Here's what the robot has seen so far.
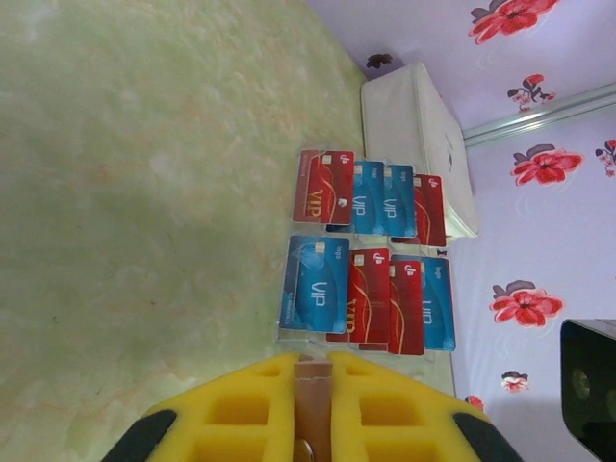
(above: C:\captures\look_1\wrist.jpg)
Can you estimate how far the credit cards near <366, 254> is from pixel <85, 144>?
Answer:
0.237 metres
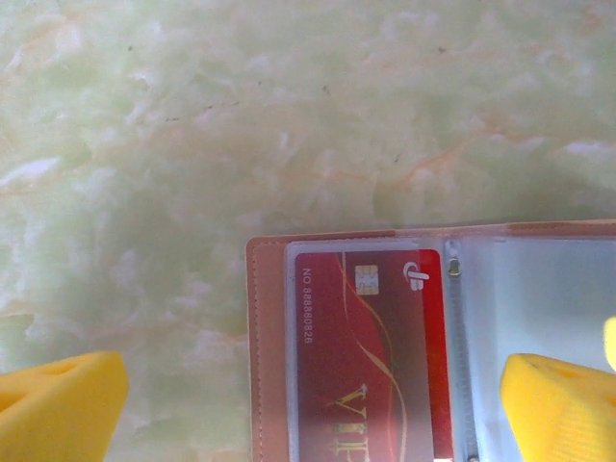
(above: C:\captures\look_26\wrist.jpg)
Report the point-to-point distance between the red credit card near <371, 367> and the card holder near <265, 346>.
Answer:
0.041 metres
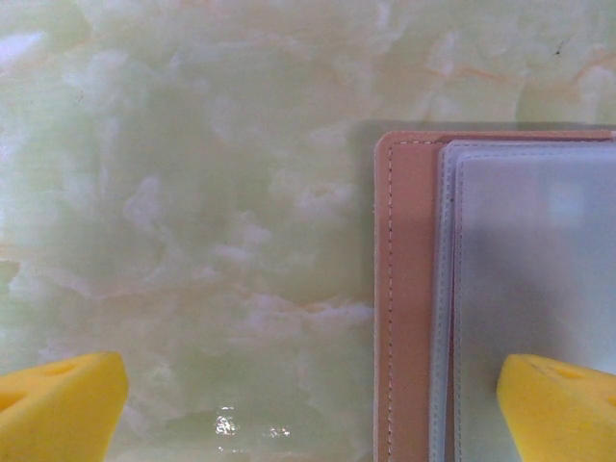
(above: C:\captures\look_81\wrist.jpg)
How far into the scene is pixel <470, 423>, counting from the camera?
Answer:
0.098 metres
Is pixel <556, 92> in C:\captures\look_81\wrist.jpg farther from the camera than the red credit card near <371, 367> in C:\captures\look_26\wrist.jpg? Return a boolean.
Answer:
False
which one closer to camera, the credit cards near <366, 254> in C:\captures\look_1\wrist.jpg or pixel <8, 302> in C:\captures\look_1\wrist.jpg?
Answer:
Pixel <8, 302> in C:\captures\look_1\wrist.jpg
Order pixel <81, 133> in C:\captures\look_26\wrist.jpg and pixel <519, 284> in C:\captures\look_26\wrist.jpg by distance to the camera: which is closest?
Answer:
Pixel <519, 284> in C:\captures\look_26\wrist.jpg
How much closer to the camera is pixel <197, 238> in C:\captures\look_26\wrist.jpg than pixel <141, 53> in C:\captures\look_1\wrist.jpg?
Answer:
0.097 metres
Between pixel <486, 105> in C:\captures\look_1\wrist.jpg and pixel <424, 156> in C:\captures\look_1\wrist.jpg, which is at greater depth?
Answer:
Pixel <486, 105> in C:\captures\look_1\wrist.jpg
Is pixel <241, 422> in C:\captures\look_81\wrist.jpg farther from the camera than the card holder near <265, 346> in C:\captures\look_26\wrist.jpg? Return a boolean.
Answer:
False
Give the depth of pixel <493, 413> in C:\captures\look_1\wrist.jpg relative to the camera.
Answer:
0.694 metres
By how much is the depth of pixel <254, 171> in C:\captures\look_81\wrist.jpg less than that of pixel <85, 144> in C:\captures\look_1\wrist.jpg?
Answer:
0.104 metres
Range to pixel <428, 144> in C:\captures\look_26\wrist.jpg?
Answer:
0.157 metres
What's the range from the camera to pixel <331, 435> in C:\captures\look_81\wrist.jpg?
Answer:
0.104 metres
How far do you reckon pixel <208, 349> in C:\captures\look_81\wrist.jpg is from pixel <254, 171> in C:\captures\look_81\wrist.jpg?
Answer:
0.051 metres
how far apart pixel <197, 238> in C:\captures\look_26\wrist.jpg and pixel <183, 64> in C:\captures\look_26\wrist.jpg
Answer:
0.079 metres
